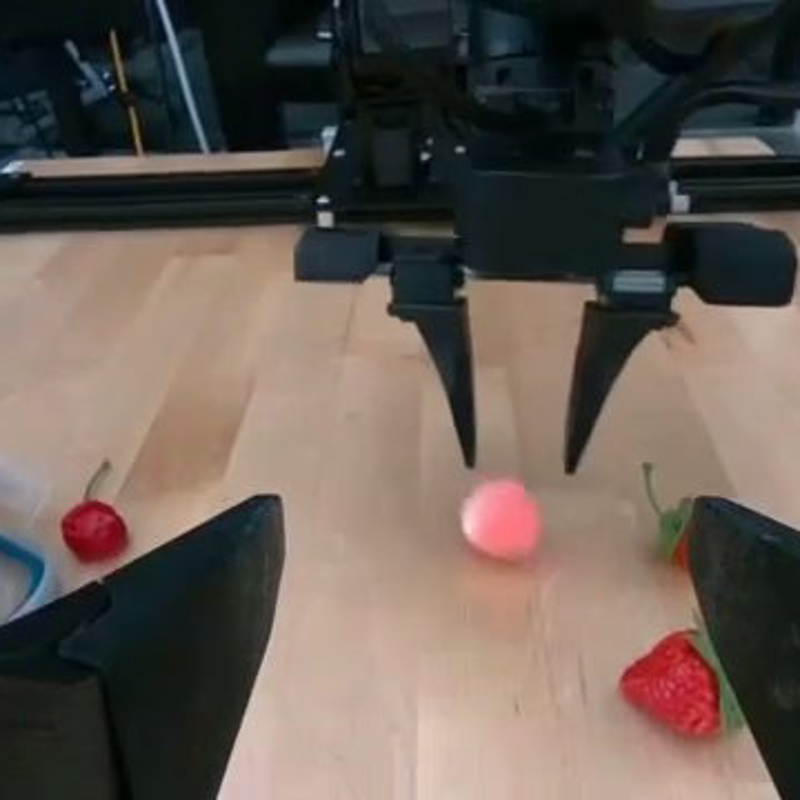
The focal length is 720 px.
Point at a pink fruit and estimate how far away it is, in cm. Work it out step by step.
Position in the image: (501, 523)
Edge pixels: (461, 520), (541, 520)
Span in the image = 541 - 461 = 80 px
Real span ≈ 3.3 cm
Depth = focal length × real span / span in the image = 720 × 3.3 / 80 = 29.7 cm
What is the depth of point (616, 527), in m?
0.309
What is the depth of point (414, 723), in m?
0.242
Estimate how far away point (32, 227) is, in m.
0.576
